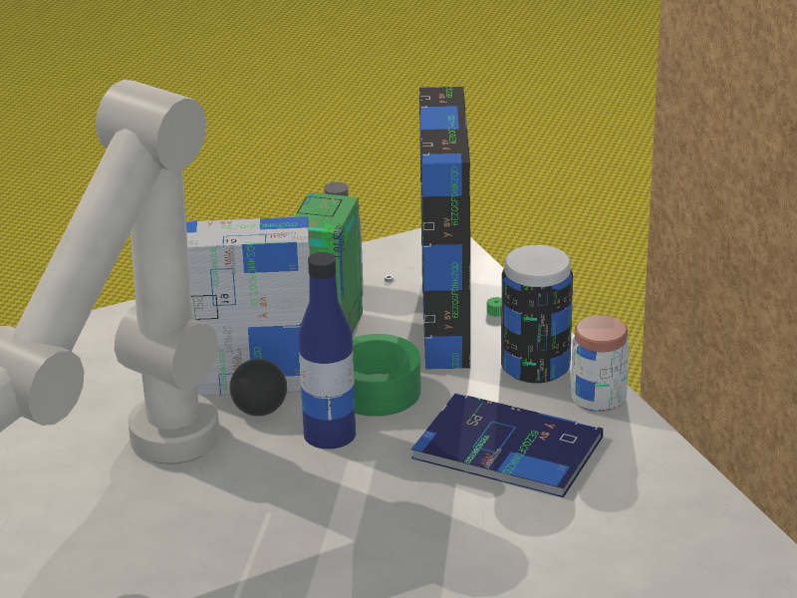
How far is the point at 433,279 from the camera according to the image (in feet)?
7.495

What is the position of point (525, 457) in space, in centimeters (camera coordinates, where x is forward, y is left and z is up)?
(216.7, -14.1, -17.6)

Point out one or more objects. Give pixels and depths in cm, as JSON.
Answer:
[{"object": "box", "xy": [445, 226], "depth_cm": 224.8}]

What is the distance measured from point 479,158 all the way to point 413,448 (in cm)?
237.7

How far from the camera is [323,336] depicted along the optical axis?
7.016 ft

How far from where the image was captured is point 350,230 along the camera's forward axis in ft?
7.720

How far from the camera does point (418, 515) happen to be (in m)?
2.102

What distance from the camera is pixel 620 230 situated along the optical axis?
4203 millimetres

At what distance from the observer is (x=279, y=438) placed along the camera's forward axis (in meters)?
2.232

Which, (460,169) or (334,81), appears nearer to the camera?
(460,169)

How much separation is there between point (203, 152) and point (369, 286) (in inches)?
83.06

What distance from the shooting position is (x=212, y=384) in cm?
230.1

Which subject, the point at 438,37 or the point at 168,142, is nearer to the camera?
the point at 168,142

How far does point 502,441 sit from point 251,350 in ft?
1.038

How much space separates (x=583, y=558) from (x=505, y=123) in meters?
2.722

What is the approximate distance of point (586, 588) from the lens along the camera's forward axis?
6.538 feet

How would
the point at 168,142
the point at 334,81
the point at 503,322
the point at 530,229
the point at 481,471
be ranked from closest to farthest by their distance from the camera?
the point at 168,142, the point at 481,471, the point at 503,322, the point at 530,229, the point at 334,81

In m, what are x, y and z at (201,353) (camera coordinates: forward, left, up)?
(2.155, 0.217, -0.060)
